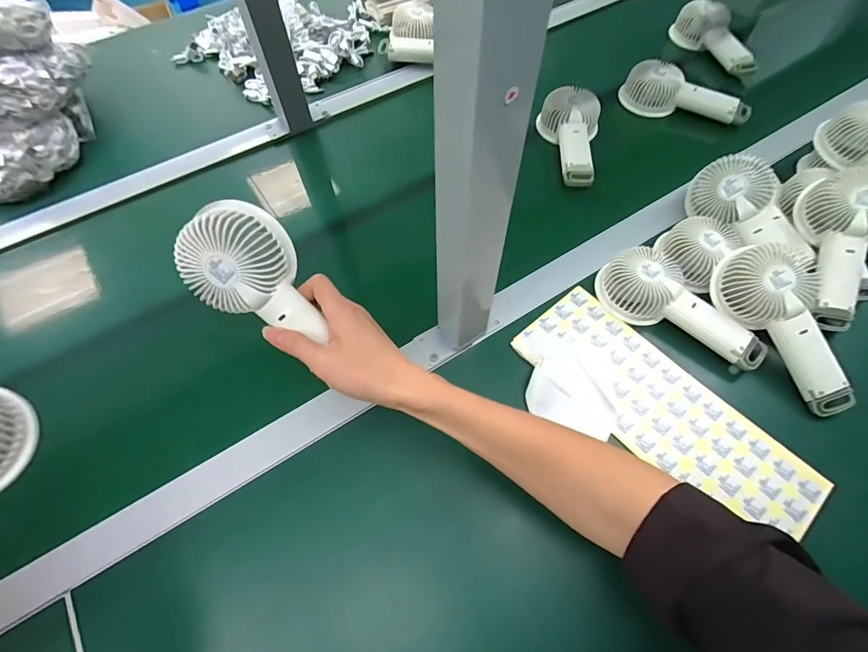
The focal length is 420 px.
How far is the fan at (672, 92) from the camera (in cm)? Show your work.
Opposite edges: (617, 96), (751, 107)
Real span ≈ 20.5 cm
Span in the image = √((751 − 617)² + (107 − 96)²) = 134 px
Depth = focal length × real span / span in the image = 420 × 20.5 / 134 = 64.3 cm
